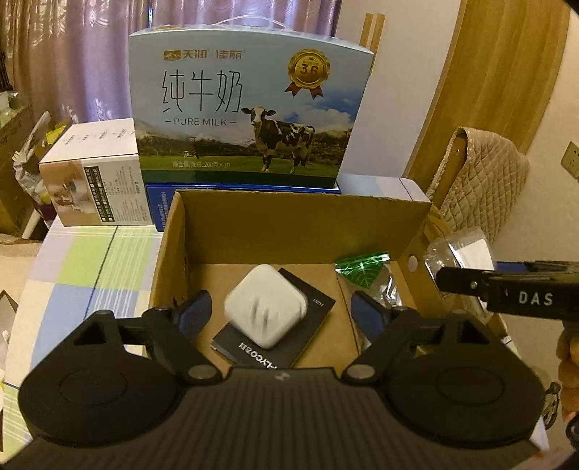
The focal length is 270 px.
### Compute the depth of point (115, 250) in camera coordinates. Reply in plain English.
The camera sees point (115, 250) at a depth of 13.9 in.

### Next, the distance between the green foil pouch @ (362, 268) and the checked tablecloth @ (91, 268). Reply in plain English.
distance from the green foil pouch @ (362, 268) to the checked tablecloth @ (91, 268) is roughly 15.6 in

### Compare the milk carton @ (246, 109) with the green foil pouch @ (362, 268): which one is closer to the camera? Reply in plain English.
In this photo, of the milk carton @ (246, 109) and the green foil pouch @ (362, 268), the one closer to the camera is the milk carton.

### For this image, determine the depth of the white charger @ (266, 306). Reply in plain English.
Relative to the camera, the white charger @ (266, 306) sits at a depth of 10.0 in.

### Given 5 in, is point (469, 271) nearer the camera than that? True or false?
false

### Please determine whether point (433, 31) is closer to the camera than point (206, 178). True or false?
false

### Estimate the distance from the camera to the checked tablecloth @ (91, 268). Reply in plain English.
The z-distance from the camera to the checked tablecloth @ (91, 268) is 12.7 in.

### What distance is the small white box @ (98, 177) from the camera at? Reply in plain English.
Looking through the camera, the small white box @ (98, 177) is about 12.4 in away.

